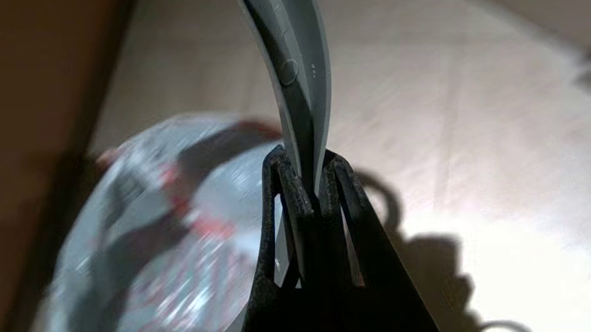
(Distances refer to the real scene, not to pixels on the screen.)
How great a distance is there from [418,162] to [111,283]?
39.0cm

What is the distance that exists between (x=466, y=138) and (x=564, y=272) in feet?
0.61

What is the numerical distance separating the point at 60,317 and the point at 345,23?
545mm

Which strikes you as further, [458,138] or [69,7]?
[69,7]

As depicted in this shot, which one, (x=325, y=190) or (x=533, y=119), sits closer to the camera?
(x=325, y=190)

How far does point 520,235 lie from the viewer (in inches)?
18.62

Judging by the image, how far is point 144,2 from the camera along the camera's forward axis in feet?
2.75

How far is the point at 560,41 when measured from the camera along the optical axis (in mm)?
515

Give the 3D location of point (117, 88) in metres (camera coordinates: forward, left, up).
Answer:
(0.797, 0.357, 0.155)

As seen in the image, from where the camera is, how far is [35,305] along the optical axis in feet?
2.37

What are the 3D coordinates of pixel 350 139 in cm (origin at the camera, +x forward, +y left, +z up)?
(58.2, -7.7, 3.7)

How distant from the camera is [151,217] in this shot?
1.209 feet

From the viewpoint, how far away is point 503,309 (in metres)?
0.46

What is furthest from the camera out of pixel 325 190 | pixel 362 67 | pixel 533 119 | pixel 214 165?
pixel 362 67

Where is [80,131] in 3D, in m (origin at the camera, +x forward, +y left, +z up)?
(0.775, 0.422, 0.067)

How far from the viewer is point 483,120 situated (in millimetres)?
526

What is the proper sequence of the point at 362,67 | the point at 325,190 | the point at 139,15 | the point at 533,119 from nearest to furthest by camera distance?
the point at 325,190 → the point at 533,119 → the point at 362,67 → the point at 139,15

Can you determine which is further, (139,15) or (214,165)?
(139,15)

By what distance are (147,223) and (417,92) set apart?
15.53 inches

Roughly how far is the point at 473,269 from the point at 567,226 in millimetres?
112

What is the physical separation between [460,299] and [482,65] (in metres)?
0.30

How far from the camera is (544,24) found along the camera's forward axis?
1.691 feet

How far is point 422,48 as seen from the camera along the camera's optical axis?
584 mm
